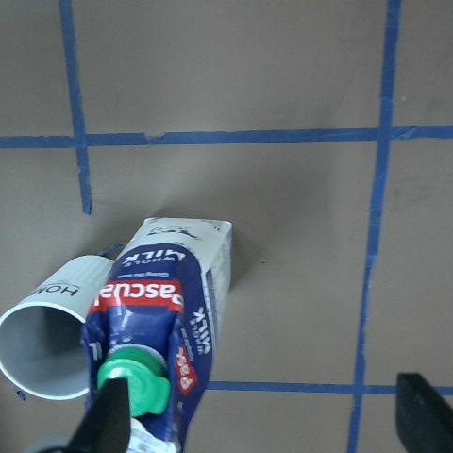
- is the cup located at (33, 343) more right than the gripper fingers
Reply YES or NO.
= NO
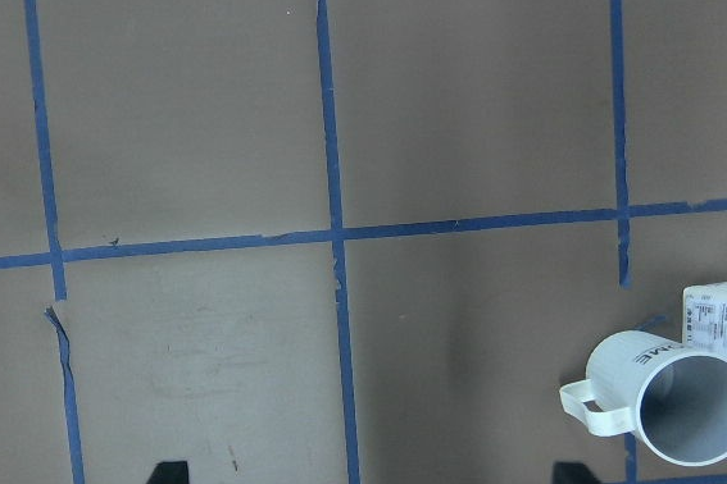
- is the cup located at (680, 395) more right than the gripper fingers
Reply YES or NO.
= YES
